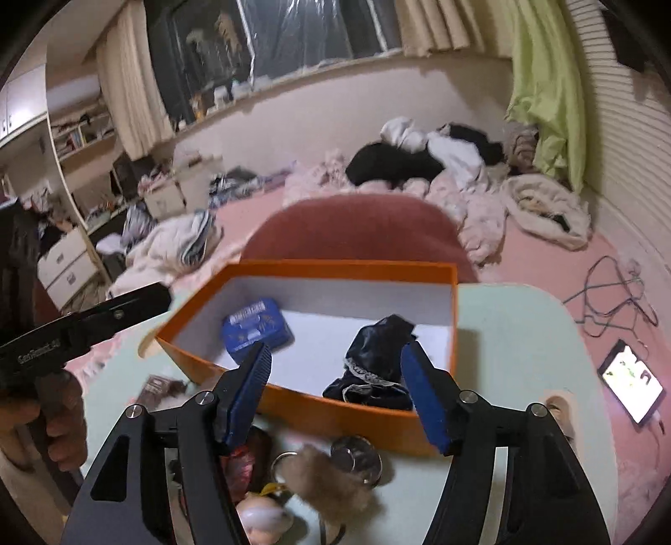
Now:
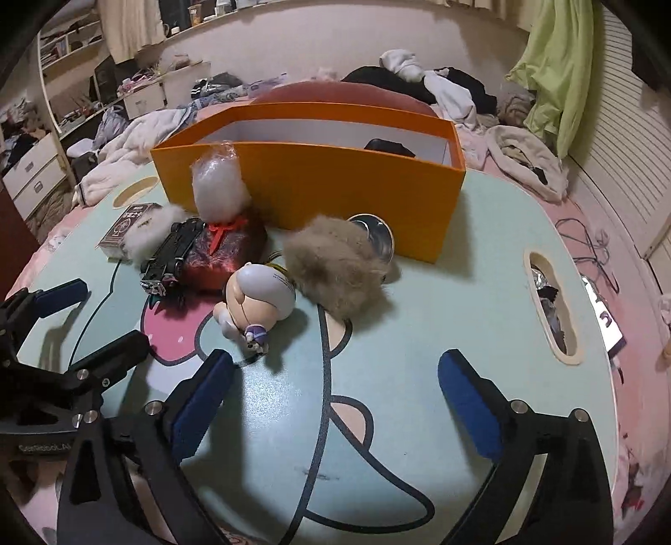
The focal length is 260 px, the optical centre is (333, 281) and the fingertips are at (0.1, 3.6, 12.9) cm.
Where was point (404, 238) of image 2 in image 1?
[397, 439]
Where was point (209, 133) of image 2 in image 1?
[210, 296]
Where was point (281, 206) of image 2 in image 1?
[285, 413]
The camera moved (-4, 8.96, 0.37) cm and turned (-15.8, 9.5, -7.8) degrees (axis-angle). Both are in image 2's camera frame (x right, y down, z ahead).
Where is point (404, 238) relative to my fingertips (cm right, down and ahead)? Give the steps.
In image 1: (397, 439)
Lens distortion: too large to triangulate
Depth by eye ≈ 15.2 cm
Right of the camera ≈ 4.3 cm
Down from the camera ≈ -2.6 cm
From the fingertips = (right, down, depth) - fingertips = (4.3, -2.6, 15.2) - (0.1, 3.6, 12.9) = (4.2, -6.2, 2.3) cm
Would the fingertips close on that exact spot? no
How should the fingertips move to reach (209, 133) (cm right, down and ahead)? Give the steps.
In image 1: (210, 296)
Lens distortion: too large to triangulate
Depth by eye ≈ 21.4 cm
Right of the camera ≈ -13.0 cm
Down from the camera ≈ -15.4 cm
From the fingertips = (right, down, depth) - fingertips = (-13.0, -15.4, 21.4) - (0.1, 3.6, 12.9) = (-13.1, -19.0, 8.5) cm
Would the fingertips close on that exact spot? no
